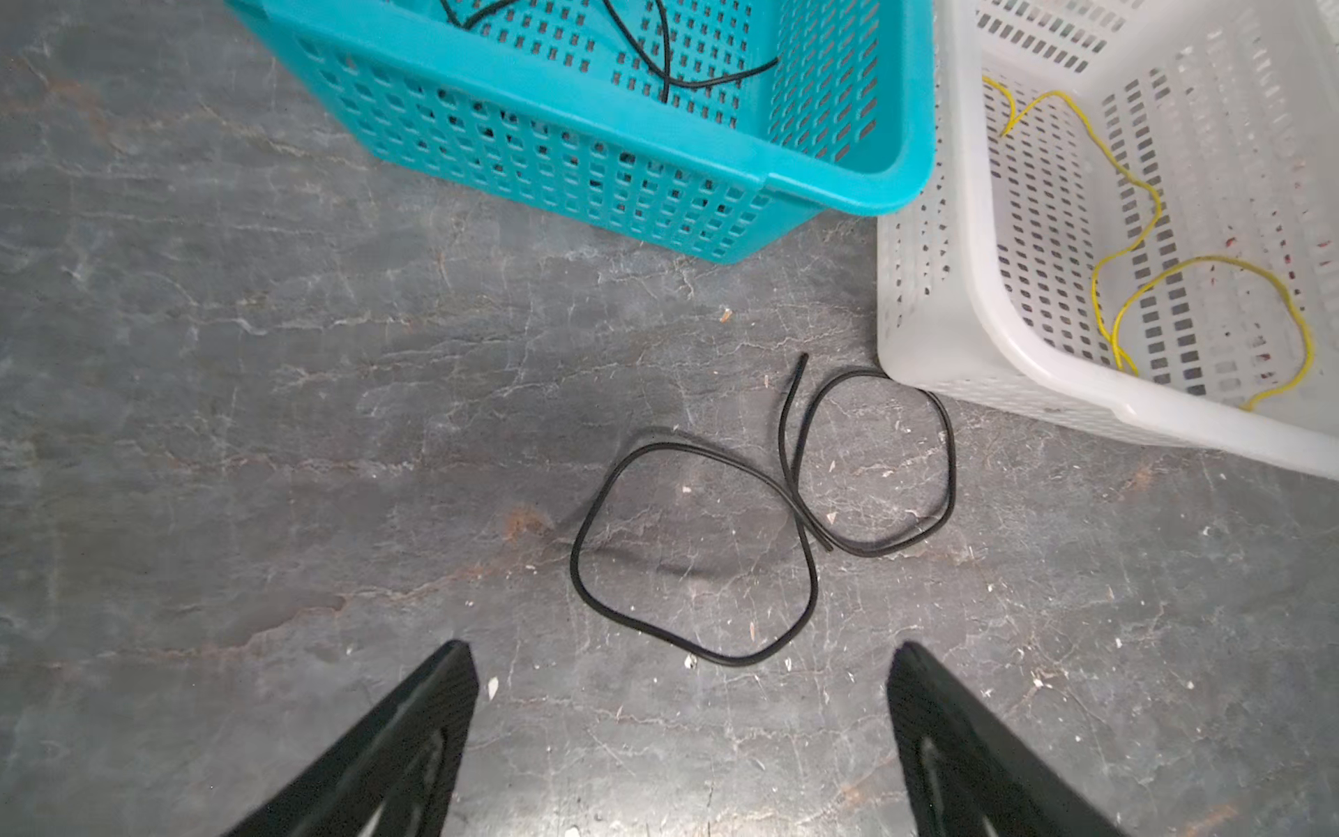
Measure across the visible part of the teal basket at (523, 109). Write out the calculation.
Real size ≈ 23.1 cm
Edge pixels: (351, 131), (933, 131)
Size in the image = 933 - 351 = 582 px
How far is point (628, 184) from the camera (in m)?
0.188
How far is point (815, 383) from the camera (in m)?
0.255
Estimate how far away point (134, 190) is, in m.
0.194
